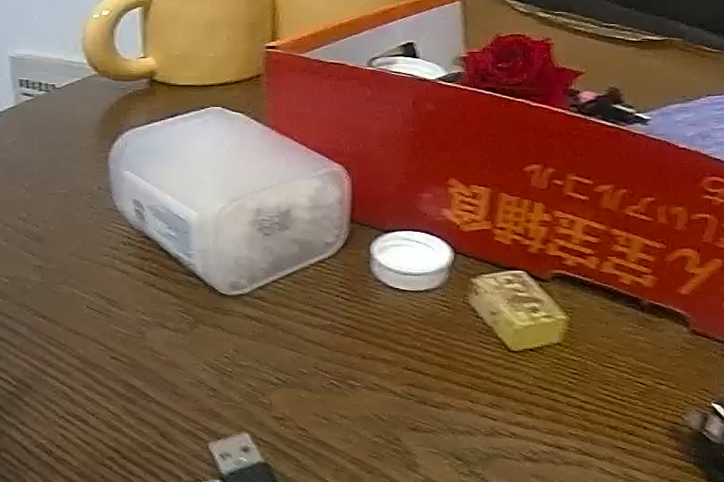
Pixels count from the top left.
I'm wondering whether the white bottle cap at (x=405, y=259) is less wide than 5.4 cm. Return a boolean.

True

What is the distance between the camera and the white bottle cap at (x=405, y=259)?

10.0 in

